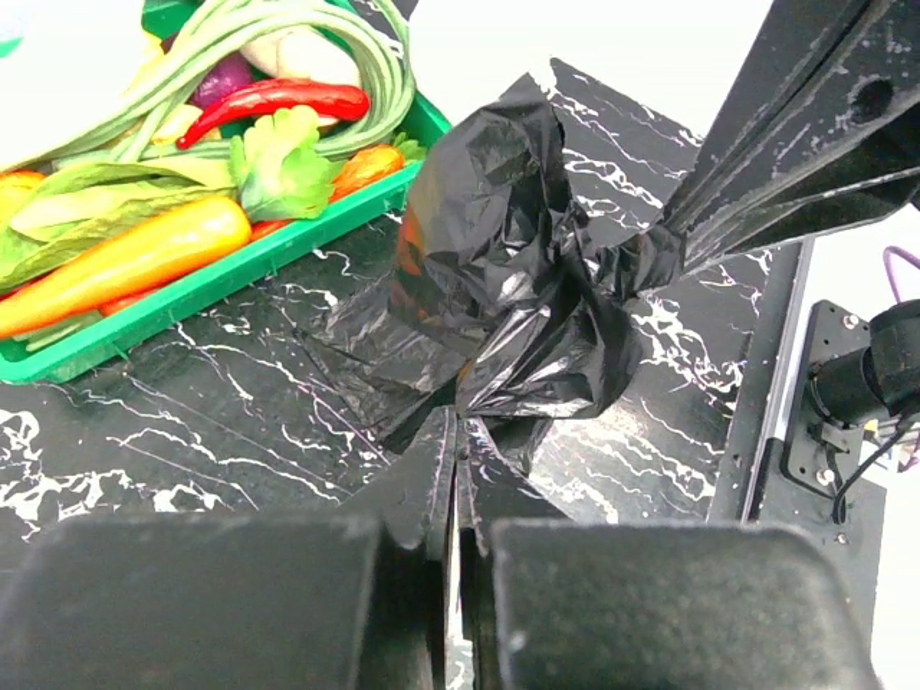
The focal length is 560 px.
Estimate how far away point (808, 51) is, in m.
0.124
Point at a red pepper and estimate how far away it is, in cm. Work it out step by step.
Pixel: (337, 101)
Opposite edges: (199, 118), (363, 91)
Size in the image = sqrt((363 - 199)^2 + (118 - 91)^2) = 166 px
Physical size: about 13.6 cm
Depth = focal length * physical size / size in the image = 560 * 13.6 / 166 = 45.9 cm
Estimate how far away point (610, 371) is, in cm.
18.4
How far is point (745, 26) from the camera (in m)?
0.586
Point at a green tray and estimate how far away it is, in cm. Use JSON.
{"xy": [117, 334], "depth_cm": 36.4}
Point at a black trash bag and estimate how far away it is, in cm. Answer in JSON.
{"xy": [480, 272], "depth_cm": 17.2}
